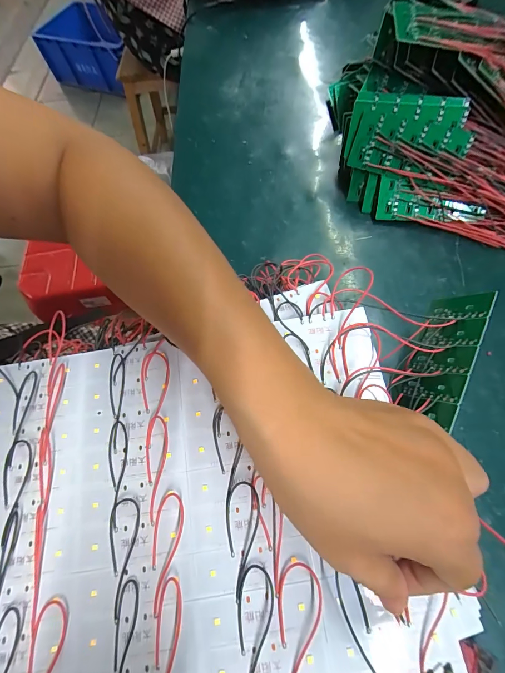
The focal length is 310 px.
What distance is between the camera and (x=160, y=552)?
18.9 cm

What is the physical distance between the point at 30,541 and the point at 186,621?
0.107m

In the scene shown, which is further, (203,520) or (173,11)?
(173,11)

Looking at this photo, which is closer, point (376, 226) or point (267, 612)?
point (267, 612)

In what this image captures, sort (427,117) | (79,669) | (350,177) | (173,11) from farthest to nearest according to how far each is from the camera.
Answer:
1. (173,11)
2. (350,177)
3. (427,117)
4. (79,669)

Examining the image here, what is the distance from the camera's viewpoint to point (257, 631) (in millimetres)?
174

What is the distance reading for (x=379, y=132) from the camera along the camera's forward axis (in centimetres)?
29.6

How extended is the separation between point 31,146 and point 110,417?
0.167 m

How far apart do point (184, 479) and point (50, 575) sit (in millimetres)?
94

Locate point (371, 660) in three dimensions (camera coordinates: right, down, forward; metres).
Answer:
(0.064, 0.174, 0.168)

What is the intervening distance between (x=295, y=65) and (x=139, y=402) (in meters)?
0.522

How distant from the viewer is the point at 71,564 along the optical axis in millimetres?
189

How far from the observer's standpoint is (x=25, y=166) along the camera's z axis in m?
0.170

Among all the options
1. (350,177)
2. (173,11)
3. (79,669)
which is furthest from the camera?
(173,11)

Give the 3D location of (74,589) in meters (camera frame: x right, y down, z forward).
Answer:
(-0.105, 0.149, 0.184)

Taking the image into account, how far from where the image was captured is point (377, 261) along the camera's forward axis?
0.311m

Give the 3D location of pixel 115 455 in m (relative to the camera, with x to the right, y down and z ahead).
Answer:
(-0.091, 0.079, 0.208)

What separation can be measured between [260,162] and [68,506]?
38.8 cm

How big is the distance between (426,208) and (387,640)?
34.0 centimetres

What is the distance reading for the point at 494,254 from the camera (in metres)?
0.295

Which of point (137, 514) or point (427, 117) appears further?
point (427, 117)

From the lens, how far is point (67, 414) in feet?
0.718

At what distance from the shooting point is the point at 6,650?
176 mm
